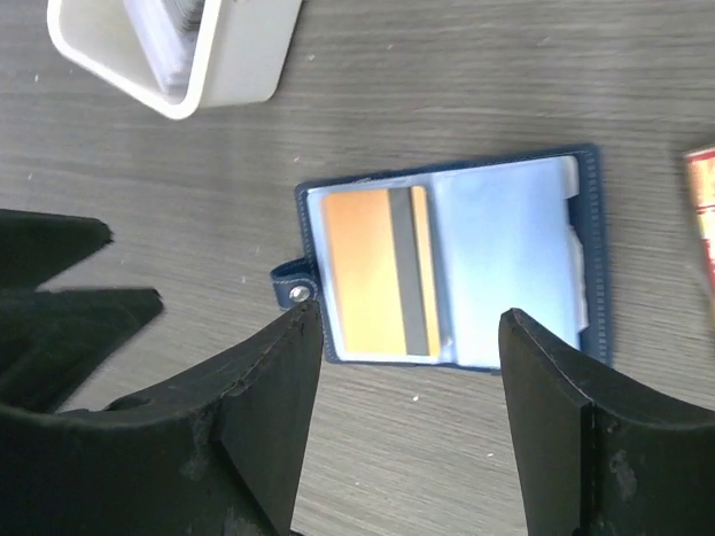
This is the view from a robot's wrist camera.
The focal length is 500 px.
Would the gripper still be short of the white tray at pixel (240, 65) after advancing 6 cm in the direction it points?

yep

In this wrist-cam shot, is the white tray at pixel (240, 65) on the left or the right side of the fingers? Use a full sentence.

To line up with the white tray at pixel (240, 65), the gripper must shift left.

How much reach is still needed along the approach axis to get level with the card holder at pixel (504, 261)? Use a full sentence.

Ignoring sideways offset, the card holder at pixel (504, 261) is ahead of the fingertips along the approach axis by 5.9 cm.

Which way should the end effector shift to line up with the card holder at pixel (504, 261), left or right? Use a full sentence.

The side of the gripper that the card holder at pixel (504, 261) is on is the right.

